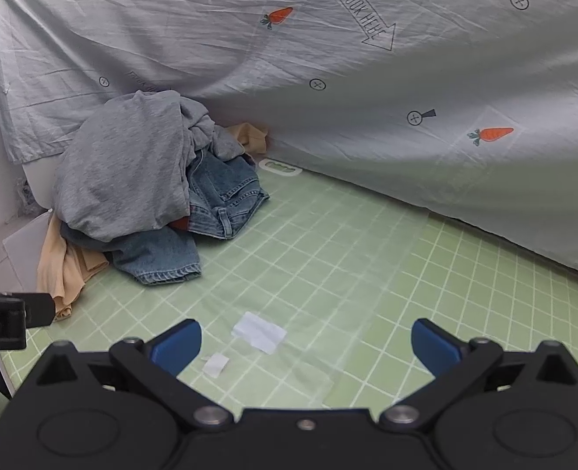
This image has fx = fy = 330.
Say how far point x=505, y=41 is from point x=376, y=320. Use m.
0.454 m
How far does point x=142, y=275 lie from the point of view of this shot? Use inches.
16.5 in
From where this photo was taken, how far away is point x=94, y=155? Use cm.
42.0 cm
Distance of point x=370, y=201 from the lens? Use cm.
59.8 cm
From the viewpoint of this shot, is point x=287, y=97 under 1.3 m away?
yep
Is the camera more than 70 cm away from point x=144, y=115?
nope
